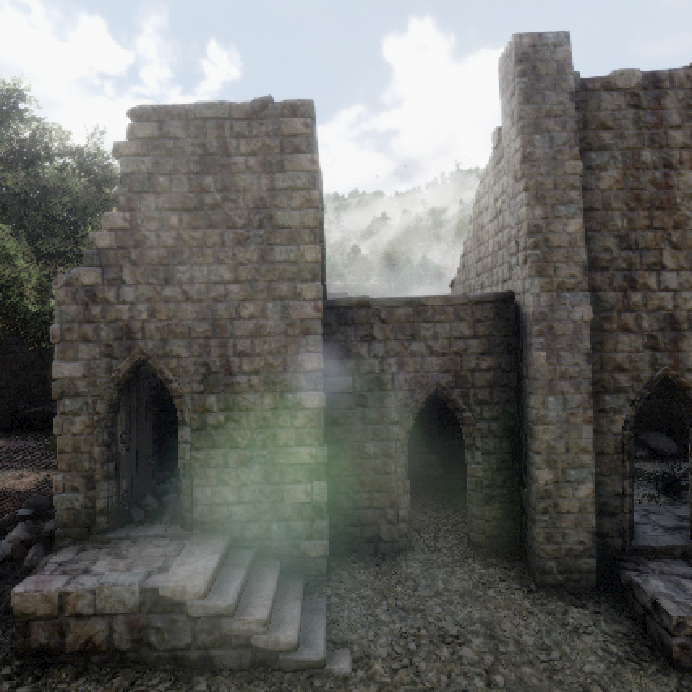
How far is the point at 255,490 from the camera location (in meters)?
11.9

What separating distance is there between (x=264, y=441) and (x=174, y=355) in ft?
9.27

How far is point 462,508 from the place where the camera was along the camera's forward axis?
591 inches

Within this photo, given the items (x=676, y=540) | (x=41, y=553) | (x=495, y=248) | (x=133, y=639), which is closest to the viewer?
(x=133, y=639)

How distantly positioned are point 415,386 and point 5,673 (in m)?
9.65

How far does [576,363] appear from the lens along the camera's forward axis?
1176 cm

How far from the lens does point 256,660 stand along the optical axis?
9.66 m

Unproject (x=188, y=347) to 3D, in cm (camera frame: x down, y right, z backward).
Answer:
(0, -356, -1177)

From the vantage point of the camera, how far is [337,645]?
10.3 m

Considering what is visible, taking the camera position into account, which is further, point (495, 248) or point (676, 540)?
point (495, 248)

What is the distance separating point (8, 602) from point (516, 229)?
13.6m

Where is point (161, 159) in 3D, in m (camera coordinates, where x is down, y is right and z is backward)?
(-4.28, -4.22, -11.61)

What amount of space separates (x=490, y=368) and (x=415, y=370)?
1.87 metres

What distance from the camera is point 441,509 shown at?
15.1m

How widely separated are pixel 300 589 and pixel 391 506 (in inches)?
119

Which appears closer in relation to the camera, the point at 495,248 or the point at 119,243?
the point at 119,243

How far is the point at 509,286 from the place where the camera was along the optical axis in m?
14.2

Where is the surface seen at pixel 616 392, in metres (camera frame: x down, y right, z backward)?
(1.06, 6.30, -12.16)

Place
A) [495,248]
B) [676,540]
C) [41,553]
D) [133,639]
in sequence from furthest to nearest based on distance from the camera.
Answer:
1. [495,248]
2. [676,540]
3. [41,553]
4. [133,639]

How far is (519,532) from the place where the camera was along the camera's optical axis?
13.1 meters

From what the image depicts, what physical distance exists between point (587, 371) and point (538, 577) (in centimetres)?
474

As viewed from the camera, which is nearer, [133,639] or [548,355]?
[133,639]

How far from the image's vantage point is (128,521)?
40.8 feet
